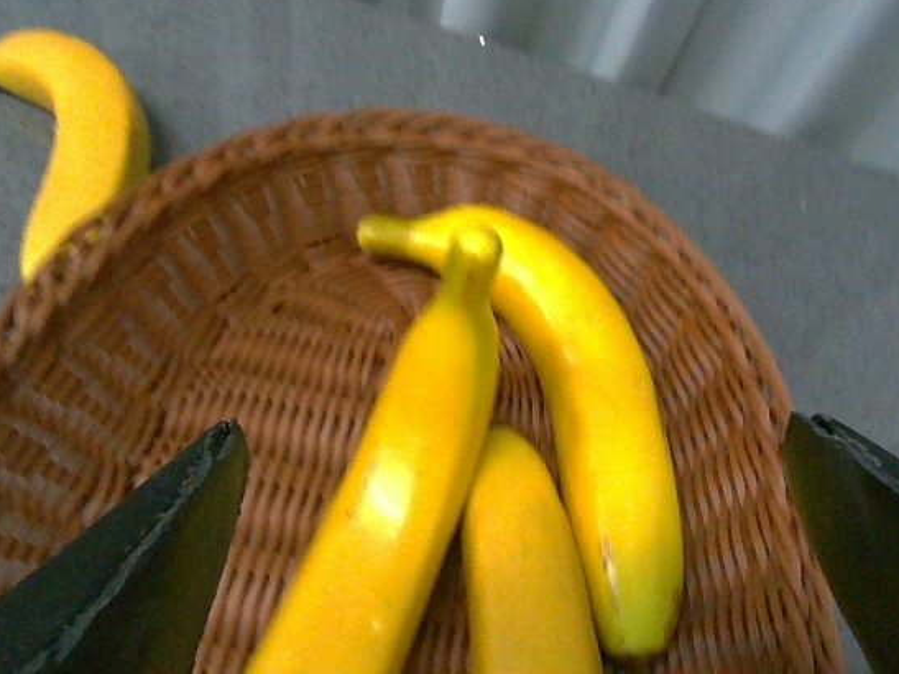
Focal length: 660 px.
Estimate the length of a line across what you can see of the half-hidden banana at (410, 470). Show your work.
True size ~ 3.6 cm
Edge pixels: (358, 446), (465, 497)
Apparent size = sqrt((465 - 358)**2 + (497 - 446)**2) = 119 px
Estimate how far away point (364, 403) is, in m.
0.26
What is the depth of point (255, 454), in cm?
23.6
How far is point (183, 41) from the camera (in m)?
0.40
